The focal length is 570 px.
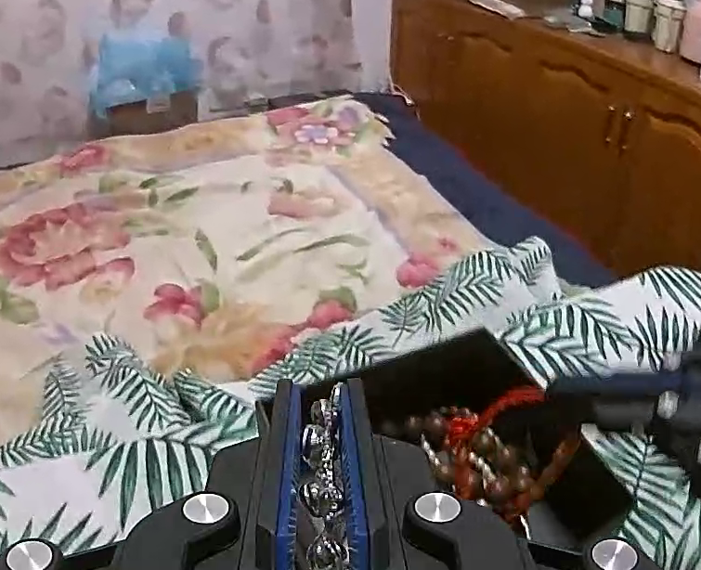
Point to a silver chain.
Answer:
[322, 458]

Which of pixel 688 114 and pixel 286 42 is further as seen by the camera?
pixel 286 42

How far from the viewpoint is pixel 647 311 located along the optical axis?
40.0 cm

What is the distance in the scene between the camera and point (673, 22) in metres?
1.313

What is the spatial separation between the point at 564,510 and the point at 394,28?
217.3cm

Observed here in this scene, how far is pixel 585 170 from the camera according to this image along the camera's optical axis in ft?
4.853

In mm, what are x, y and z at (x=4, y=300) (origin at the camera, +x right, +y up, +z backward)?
(-555, -31, -801)

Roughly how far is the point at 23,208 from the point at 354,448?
1158 millimetres

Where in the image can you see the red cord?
[507, 404]

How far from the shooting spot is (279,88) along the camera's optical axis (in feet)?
6.607

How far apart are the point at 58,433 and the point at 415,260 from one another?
2.012 feet

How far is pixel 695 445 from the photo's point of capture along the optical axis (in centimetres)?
14.6

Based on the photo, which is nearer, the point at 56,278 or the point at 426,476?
the point at 426,476

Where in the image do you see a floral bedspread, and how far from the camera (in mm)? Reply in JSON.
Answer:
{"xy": [135, 254], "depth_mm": 923}

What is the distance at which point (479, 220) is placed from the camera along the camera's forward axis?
1.049 metres

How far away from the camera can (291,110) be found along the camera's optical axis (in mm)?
1407

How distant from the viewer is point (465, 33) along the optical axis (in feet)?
5.775

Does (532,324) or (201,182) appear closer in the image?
(532,324)

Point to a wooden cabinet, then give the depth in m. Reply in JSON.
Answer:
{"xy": [600, 142], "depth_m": 1.400}

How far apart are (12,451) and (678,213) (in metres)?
1.403

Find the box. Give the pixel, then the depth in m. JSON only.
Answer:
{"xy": [460, 357], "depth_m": 0.298}

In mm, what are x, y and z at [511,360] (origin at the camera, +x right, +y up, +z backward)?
(82, -39, -282)
